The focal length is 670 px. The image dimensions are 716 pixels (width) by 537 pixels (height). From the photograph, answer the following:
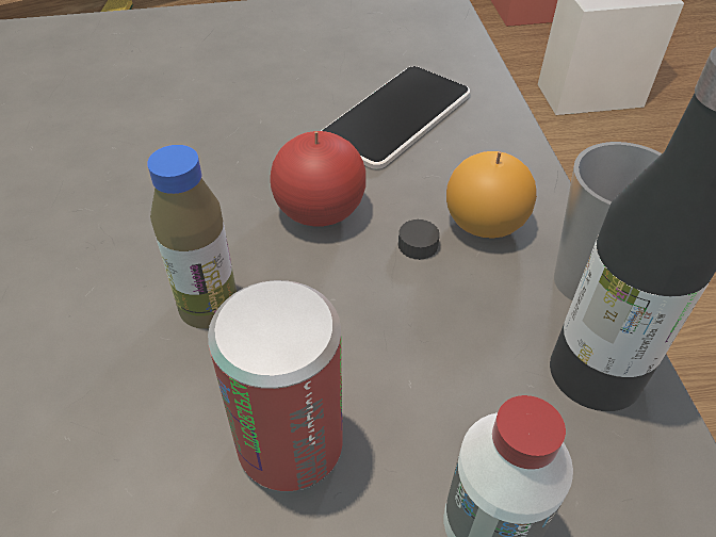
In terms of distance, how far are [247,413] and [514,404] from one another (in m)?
0.128

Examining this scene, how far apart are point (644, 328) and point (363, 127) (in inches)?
13.31

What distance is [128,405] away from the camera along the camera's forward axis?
1.420 feet

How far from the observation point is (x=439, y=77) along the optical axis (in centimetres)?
68.3

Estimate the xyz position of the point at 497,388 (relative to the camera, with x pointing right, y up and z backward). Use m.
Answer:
(0.092, -0.079, -0.446)

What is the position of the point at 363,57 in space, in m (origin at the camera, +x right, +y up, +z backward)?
(0.006, 0.230, -0.725)

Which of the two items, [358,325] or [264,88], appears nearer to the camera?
[358,325]

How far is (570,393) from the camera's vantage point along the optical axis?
1.440ft

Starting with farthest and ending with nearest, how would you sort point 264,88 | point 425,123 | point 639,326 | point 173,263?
point 264,88 → point 425,123 → point 173,263 → point 639,326

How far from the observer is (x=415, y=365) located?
18.00 inches

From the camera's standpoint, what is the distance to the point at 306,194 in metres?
0.499

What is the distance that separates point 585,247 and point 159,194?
0.278 meters

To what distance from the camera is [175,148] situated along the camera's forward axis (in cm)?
39.8

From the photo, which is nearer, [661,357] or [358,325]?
[661,357]

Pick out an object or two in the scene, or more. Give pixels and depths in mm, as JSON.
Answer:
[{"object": "cap", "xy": [418, 239], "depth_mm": 519}, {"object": "can", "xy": [280, 381], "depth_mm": 307}, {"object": "bottle", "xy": [665, 236], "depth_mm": 330}, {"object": "phone", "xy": [399, 114], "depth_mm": 639}]

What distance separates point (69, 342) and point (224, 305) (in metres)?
0.194

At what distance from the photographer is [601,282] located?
37.1 centimetres

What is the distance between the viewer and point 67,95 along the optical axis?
675mm
